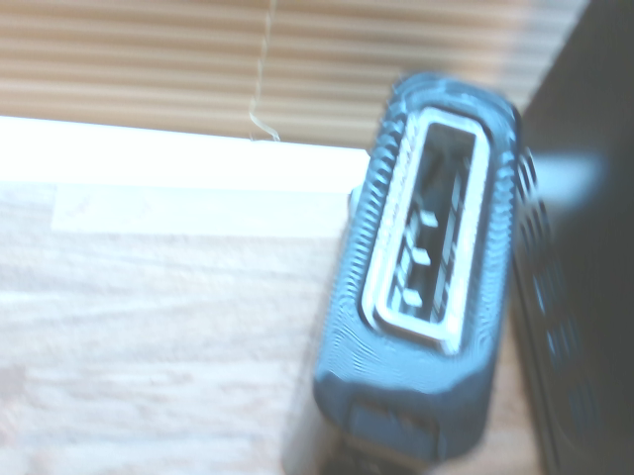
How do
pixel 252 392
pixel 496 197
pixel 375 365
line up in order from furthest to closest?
1. pixel 252 392
2. pixel 496 197
3. pixel 375 365

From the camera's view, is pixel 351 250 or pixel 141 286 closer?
pixel 351 250

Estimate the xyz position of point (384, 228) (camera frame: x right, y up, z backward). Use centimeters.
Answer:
(3.3, 0.2, -30.1)

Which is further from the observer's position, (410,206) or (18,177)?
(18,177)

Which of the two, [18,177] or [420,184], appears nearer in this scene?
[420,184]

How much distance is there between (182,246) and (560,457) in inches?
11.55

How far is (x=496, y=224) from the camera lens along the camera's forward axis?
31.5 cm

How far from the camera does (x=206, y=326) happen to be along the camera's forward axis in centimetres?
42.1

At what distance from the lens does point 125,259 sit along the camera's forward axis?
438 millimetres

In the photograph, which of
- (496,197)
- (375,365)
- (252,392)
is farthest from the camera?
(252,392)

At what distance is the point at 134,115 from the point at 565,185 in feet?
1.089

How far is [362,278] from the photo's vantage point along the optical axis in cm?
28.5

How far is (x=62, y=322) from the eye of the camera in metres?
0.408

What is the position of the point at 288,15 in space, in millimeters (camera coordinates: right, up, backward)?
(-21, 153, -424)

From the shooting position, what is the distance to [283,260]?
0.456 metres

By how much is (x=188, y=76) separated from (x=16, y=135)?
14.5cm

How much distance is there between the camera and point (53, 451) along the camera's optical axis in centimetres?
36.7

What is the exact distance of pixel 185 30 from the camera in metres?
0.433

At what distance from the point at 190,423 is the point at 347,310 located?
0.170m

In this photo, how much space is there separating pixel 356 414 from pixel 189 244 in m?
0.232

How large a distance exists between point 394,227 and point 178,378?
0.630ft

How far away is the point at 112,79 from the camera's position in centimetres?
46.9

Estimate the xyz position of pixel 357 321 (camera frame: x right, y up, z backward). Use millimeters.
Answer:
(18, -41, -274)
